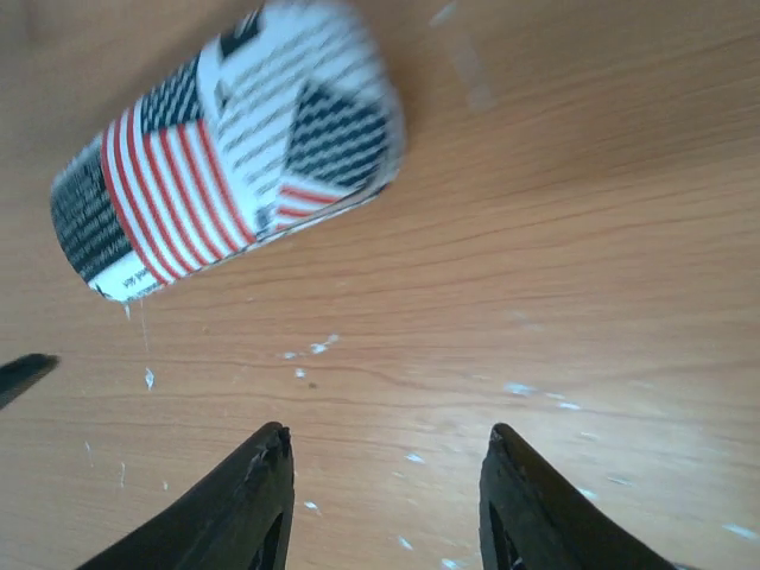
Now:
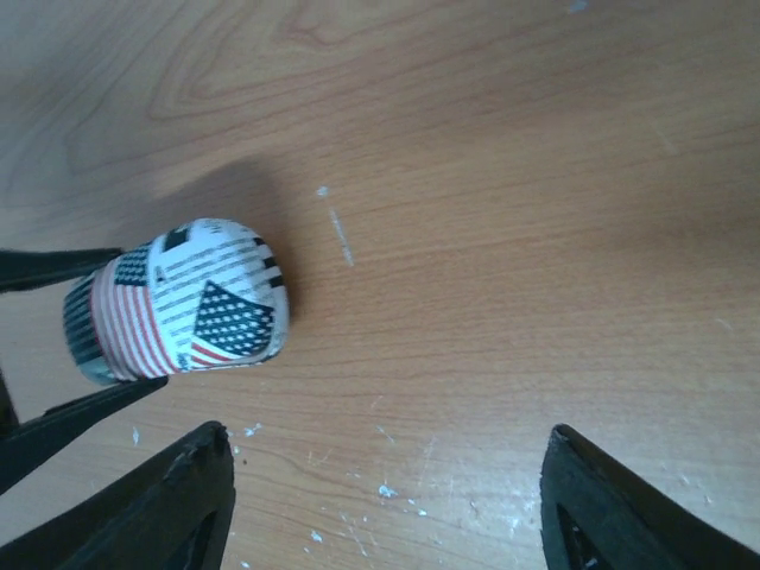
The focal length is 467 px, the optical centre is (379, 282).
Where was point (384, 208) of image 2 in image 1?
[537, 26]
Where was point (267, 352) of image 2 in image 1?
moved
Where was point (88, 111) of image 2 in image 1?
out of view
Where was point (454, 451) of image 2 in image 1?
[618, 325]
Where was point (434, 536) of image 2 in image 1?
[581, 429]
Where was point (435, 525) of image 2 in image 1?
[584, 417]
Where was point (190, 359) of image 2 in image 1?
moved
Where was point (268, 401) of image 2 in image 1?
[350, 306]
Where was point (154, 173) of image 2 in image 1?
[171, 30]
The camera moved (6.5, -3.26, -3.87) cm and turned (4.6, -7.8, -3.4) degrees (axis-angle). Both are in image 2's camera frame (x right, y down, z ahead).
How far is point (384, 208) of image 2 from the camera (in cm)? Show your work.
Match in image 1: (537, 26)
Lens distortion: small
Without the rotation = (537, 26) rotated by (-4.6, 7.8, 3.4) degrees = (618, 71)
Disparity in x = 618 - 384 = 234 px
Pixels from centre = 618 - 379 = 239 px
Depth = (focal length × move right - pixels from centre × move ahead) / disparity = (467 × 6.5 - 239 × (-3.87)) / 234 = (3035.5 - (-924.93)) / 234 = 3960.43 / 234 = 16.9 cm
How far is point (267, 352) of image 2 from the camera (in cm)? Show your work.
Match in image 1: it moved, so can't triangulate
Estimated depth ≈ 18.7 cm
